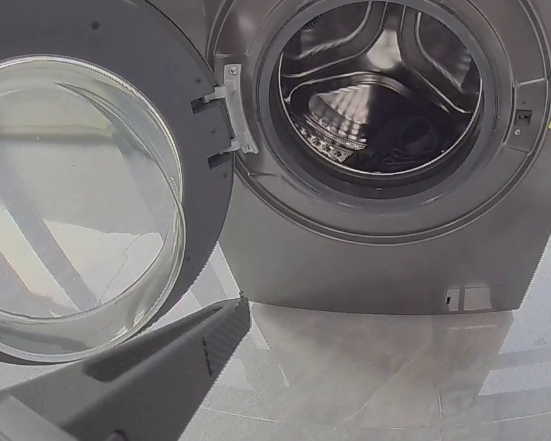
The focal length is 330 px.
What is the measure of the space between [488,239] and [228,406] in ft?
1.814

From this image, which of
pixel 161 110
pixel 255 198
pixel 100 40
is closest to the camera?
pixel 100 40

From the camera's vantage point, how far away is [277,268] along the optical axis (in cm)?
65.6

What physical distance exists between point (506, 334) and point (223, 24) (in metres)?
0.743

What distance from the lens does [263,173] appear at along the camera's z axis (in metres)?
0.519

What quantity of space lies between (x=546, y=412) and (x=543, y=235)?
334 mm

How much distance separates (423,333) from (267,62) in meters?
0.582

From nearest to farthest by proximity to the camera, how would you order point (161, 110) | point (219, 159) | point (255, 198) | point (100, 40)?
point (100, 40)
point (161, 110)
point (219, 159)
point (255, 198)

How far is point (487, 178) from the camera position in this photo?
1.306 ft

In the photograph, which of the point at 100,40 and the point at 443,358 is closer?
the point at 100,40

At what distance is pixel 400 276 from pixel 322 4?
466mm

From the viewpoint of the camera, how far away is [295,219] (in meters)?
0.555

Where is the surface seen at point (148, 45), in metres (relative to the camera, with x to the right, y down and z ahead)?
(-0.144, -0.169, 0.324)

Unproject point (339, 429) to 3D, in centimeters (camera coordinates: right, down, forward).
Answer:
(8.4, 36.8, 55.3)

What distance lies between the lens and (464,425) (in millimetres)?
487

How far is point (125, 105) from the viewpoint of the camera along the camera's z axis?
0.341 metres

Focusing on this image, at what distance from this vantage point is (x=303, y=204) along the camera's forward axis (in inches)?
21.09

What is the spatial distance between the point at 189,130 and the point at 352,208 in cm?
25.8

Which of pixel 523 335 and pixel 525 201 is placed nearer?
pixel 525 201

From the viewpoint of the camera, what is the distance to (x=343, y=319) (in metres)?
0.706

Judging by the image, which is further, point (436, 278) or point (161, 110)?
point (436, 278)

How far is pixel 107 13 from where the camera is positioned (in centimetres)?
28.5

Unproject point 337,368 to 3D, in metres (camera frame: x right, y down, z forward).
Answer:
(0.102, 0.289, 0.635)
